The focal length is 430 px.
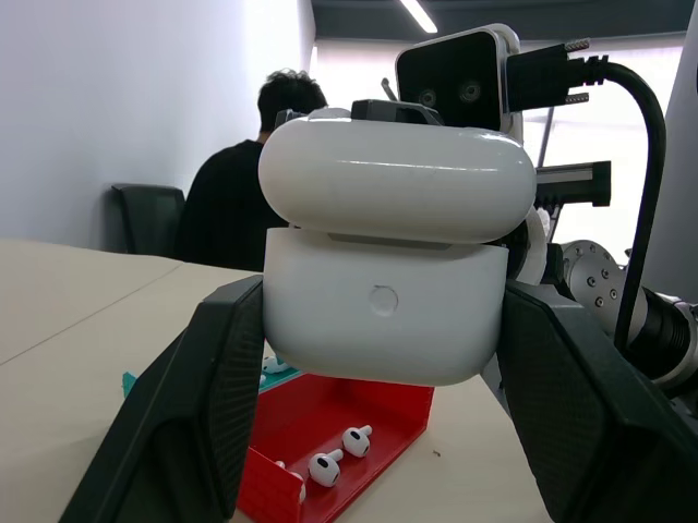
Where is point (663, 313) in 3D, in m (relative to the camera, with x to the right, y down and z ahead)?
(0.192, 0.031, 0.258)

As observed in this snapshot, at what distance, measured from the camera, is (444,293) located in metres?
0.086

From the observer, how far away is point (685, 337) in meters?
0.256

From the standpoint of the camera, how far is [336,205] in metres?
0.080

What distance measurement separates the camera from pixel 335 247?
88 millimetres

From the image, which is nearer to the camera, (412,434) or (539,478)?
(539,478)

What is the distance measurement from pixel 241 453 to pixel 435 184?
0.059m

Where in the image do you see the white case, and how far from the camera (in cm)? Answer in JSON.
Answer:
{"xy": [387, 316], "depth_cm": 8.7}

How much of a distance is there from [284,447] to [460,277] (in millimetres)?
235

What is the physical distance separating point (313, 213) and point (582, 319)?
0.168 ft

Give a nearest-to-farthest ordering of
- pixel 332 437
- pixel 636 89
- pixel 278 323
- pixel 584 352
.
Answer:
pixel 584 352, pixel 278 323, pixel 636 89, pixel 332 437

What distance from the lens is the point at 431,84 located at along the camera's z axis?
17.3cm

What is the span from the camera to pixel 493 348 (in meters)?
0.090

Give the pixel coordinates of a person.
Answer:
(235,196)

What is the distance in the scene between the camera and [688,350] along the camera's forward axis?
25.4cm

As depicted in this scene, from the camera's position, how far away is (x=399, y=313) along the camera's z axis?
0.087 metres

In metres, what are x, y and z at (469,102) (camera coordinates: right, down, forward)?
(0.047, -0.062, 0.167)

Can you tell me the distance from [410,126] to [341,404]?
0.964 ft

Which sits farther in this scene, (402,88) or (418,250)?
(402,88)
